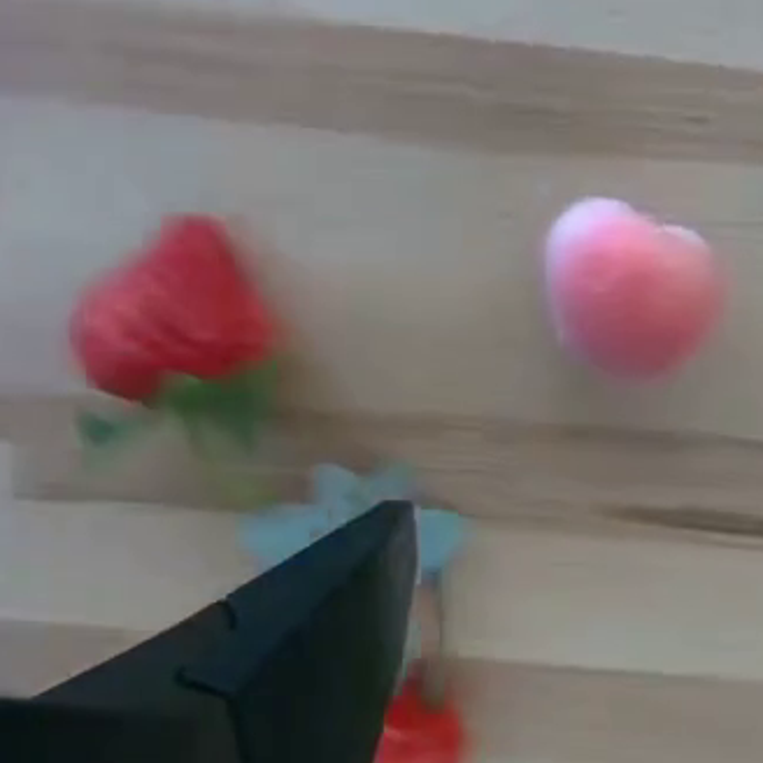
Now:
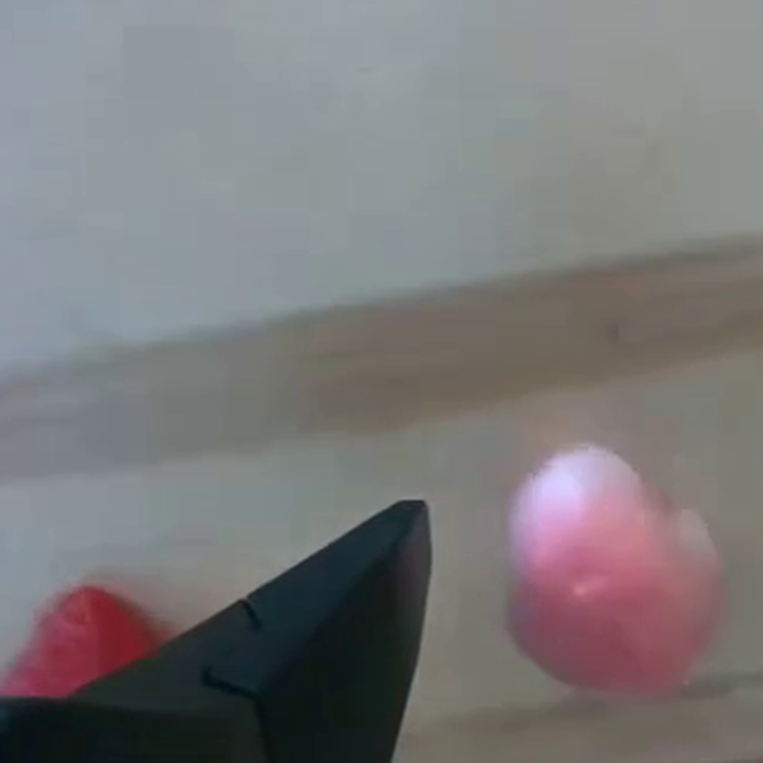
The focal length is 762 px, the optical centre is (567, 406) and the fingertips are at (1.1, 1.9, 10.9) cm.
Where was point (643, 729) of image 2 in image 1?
[624, 462]
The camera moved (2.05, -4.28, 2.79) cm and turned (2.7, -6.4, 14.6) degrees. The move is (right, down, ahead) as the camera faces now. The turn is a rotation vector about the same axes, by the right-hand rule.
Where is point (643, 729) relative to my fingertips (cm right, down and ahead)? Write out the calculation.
In image 1: (624, 462)
Lens distortion: small
Without the rotation = (624, 462) rotated by (-2.7, 6.4, -14.6) degrees = (727, 472)
Disparity in y = 472 - 729 = -257 px
Pixels from centre = 472 - 406 = 66 px
Depth = (focal length * move down - pixels from centre * move ahead) / disparity = (762 * (-4.28) - 66 * 2.79) / (-257) = (-3261.36 - 184.14) / (-257) = -3445.5 / (-257) = 13.4 cm
Right of the camera = (x - centre x) * depth / focal length = (643 - 567) * 13.4 / 762 = 1.3 cm
Down from the camera = (y - centre y) * depth / focal length = (729 - 406) * 13.4 / 762 = 5.7 cm
From the fingertips = (right, down, depth) - fingertips = (1.3, 5.7, 13.4) - (1.1, 1.9, 10.9) = (0.2, 3.8, 2.5) cm
Between the fingers? no
